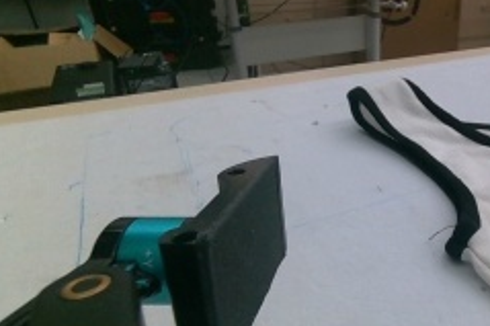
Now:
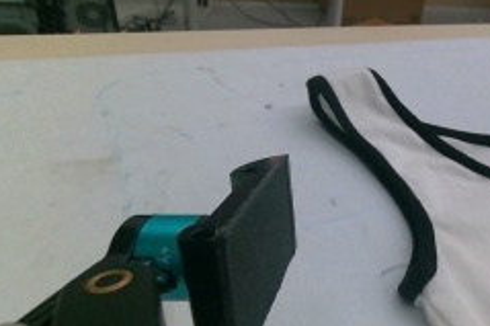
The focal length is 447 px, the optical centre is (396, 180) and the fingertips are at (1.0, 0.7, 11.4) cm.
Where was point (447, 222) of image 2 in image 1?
[489, 194]
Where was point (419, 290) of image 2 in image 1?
[464, 244]
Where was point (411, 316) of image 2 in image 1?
[460, 271]
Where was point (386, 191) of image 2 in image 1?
[428, 177]
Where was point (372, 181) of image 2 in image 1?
[414, 170]
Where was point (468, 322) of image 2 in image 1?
out of view
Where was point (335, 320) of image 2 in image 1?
[388, 278]
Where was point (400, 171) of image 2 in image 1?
[440, 158]
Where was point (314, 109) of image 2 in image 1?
[356, 119]
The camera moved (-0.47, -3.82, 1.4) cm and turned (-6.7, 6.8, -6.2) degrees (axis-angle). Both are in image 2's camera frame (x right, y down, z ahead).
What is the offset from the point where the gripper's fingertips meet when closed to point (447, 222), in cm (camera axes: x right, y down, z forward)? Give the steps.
Match in image 1: (489, 194)
Lens distortion: small
Without the rotation = (489, 194) rotated by (6.7, -6.8, 6.2) degrees = (436, 149)
Disparity in y = 149 − 222 = -73 px
Pixels from centre = 149 − 180 = -31 px
Depth = (focal length × move down − pixels from centre × move ahead) / disparity = (447 × (-3.82) − (-31) × 1.4) / (-73) = (-1707.54 − (-43.4)) / (-73) = -1664.14 / (-73) = 22.8 cm
Right of the camera = (x − centre x) × depth / focal length = (447 − 396) × 22.8 / 447 = 2.6 cm
Down from the camera = (y − centre y) × depth / focal length = (222 − 180) × 22.8 / 447 = 2.1 cm
From the fingertips = (right, down, depth) − fingertips = (2.6, 2.1, 22.8) − (1.0, 0.7, 11.4) = (1.6, 1.4, 11.4) cm
Between the fingers? no
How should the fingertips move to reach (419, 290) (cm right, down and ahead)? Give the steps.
Match in image 1: (464, 244)
Lens distortion: small
Without the rotation = (464, 244) rotated by (6.7, -6.8, 6.2) degrees = (406, 195)
Disparity in y = 195 − 290 = -95 px
Pixels from centre = 195 − 180 = 15 px
Depth = (focal length × move down − pixels from centre × move ahead) / disparity = (447 × (-3.82) − 15 × 1.4) / (-95) = (-1707.54 − 21) / (-95) = -1728.54 / (-95) = 18.2 cm
Right of the camera = (x − centre x) × depth / focal length = (419 − 396) × 18.2 / 447 = 0.9 cm
Down from the camera = (y − centre y) × depth / focal length = (290 − 180) × 18.2 / 447 = 4.5 cm
From the fingertips = (right, down, depth) − fingertips = (0.9, 4.5, 18.2) − (1.0, 0.7, 11.4) = (-0.1, 3.8, 6.8) cm
Between the fingers? no
